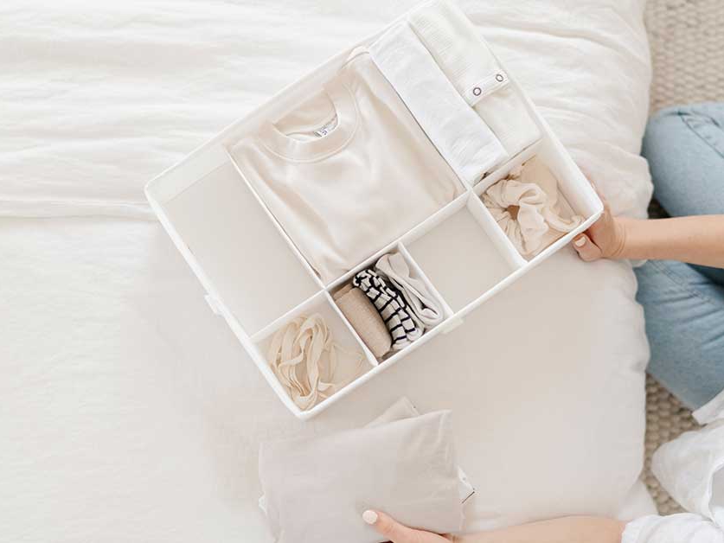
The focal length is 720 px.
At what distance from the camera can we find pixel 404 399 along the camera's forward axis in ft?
3.10

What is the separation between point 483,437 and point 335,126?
45 cm

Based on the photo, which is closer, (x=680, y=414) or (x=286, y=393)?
(x=286, y=393)

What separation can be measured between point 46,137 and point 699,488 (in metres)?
1.00

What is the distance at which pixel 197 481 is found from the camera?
36.8 inches

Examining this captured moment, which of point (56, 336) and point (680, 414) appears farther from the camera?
point (680, 414)

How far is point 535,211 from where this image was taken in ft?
2.97

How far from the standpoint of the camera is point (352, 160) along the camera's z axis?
89cm

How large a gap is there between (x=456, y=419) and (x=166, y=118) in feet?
1.83

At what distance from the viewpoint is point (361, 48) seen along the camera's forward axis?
2.98ft

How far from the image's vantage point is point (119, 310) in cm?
94

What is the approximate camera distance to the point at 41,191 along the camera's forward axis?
0.94m

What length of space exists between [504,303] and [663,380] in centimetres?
38

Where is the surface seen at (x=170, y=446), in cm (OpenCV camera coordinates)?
(-25, 23, 93)

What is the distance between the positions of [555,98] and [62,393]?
30.2 inches

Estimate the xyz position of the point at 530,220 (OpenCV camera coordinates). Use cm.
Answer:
(21, -6, 91)

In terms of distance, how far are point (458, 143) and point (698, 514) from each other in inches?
23.1

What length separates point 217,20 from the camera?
994 millimetres

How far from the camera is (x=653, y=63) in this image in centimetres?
136

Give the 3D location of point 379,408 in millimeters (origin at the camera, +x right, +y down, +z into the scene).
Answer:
(23, 182, 959)

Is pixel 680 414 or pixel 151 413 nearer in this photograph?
pixel 151 413
